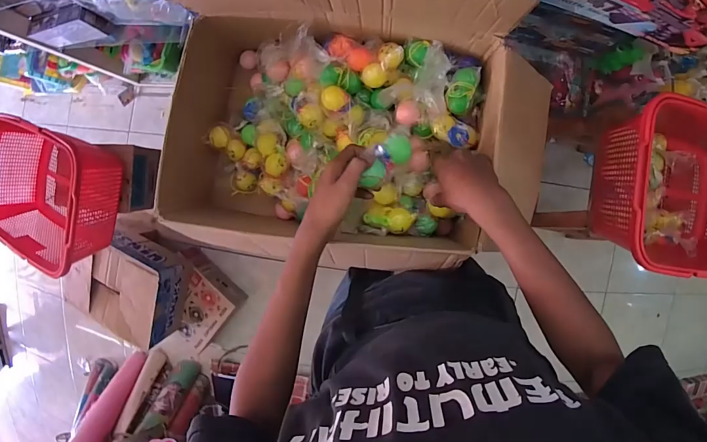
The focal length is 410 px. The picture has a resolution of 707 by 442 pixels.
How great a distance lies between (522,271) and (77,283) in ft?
4.433

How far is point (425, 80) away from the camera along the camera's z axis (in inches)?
21.02

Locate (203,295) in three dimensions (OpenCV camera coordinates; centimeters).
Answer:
(-53.4, 26.5, 134.7)

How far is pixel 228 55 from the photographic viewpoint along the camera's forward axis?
649 millimetres

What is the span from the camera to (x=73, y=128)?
1.482 meters

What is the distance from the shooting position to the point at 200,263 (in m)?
1.367

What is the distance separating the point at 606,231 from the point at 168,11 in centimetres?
104.9

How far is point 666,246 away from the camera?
0.632 m

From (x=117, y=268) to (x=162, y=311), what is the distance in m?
0.197

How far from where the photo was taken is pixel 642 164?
1.580 feet

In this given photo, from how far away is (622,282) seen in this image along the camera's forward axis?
1.361 meters

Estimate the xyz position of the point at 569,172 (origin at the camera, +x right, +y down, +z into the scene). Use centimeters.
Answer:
(83.3, -18.2, 140.3)

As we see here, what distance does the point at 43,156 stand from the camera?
2.889 feet

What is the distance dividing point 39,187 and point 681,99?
1.505 metres

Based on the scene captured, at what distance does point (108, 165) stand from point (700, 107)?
1.233m

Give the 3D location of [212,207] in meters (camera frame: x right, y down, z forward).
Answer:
(-0.266, -0.023, 0.727)

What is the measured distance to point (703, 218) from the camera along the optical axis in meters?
0.669
